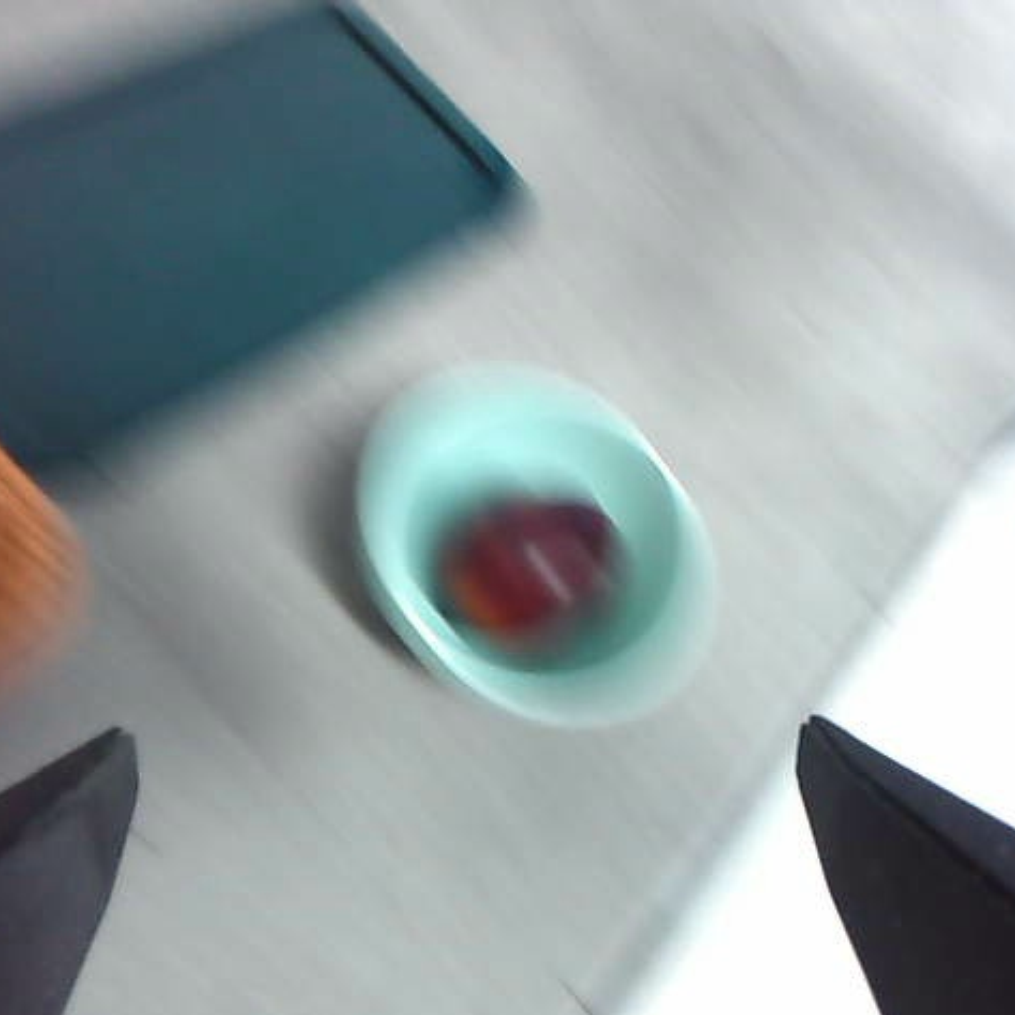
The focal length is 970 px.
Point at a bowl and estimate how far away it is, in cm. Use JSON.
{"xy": [646, 642], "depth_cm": 34.6}
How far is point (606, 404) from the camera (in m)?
0.436
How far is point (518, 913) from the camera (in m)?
0.334
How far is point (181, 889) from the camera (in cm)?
30.2
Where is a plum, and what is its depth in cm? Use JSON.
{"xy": [524, 571], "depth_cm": 33.0}
